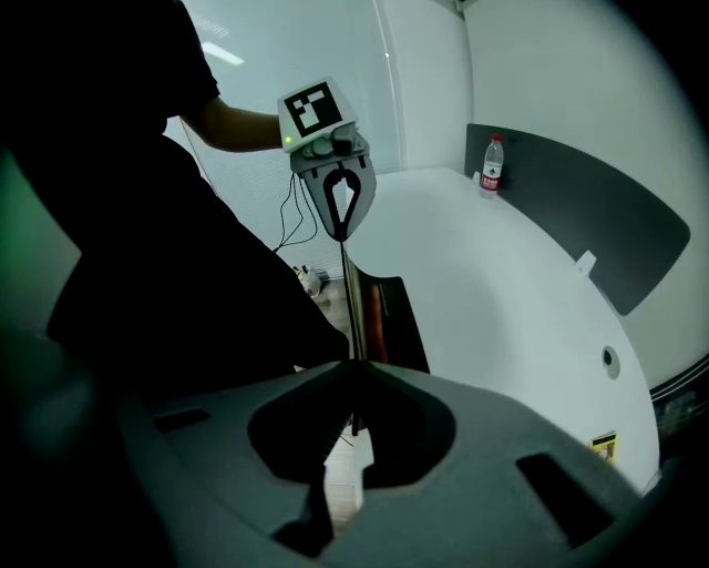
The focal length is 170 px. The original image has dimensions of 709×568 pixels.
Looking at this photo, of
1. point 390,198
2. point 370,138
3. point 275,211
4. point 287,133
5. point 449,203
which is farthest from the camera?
point 275,211

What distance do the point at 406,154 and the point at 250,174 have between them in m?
0.94

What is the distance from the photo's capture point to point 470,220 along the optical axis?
41.4 cm

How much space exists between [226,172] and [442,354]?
4.532 ft

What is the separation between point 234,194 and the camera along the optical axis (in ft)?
2.98

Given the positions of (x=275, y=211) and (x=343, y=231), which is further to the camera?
(x=275, y=211)

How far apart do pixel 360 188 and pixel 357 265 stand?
0.20m

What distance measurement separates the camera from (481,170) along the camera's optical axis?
1.679ft

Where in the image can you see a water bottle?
[492, 164]

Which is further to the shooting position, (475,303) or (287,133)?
(475,303)

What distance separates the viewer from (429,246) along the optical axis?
373mm

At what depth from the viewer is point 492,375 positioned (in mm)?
175

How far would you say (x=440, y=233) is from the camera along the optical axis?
399 millimetres

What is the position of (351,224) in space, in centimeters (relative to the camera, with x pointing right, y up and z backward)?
(-0.6, 7.5, -21.4)

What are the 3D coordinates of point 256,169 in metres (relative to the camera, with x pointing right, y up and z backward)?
(-0.607, 0.684, -0.816)

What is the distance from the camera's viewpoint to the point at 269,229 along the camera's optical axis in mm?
1123

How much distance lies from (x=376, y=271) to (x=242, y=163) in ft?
3.62

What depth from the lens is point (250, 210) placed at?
1.00 metres
